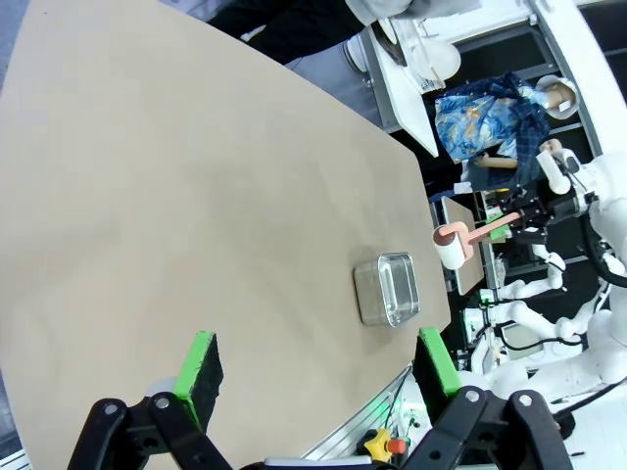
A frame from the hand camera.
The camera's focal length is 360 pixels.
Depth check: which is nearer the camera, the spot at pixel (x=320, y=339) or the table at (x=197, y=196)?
The table at (x=197, y=196)
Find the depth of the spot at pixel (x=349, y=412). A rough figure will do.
20 inches
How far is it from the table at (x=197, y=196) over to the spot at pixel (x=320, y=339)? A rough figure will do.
10 inches
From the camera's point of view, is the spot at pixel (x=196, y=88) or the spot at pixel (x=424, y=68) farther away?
The spot at pixel (x=424, y=68)
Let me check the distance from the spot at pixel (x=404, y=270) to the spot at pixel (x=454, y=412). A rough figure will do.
24 inches
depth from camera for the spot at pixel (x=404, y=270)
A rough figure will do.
27 inches
